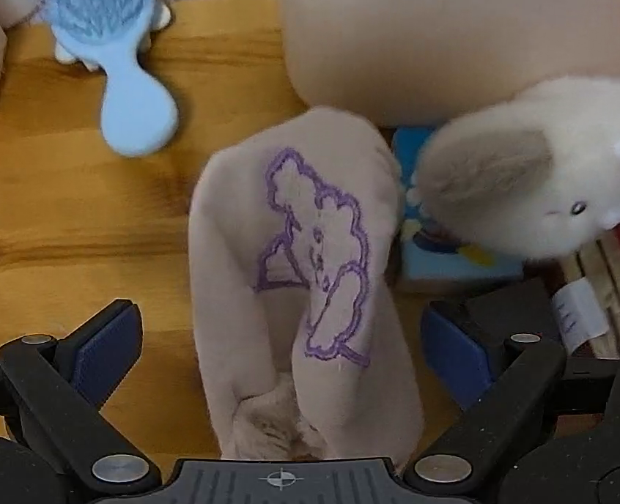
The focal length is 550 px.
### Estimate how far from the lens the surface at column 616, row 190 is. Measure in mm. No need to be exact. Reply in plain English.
The surface at column 616, row 190 has a depth from the camera of 153 millimetres.

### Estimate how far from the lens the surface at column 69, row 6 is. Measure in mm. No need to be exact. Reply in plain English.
The surface at column 69, row 6 has a depth from the camera of 235 millimetres.

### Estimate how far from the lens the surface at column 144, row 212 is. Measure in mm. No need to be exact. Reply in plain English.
The surface at column 144, row 212 has a depth from the camera of 231 millimetres.

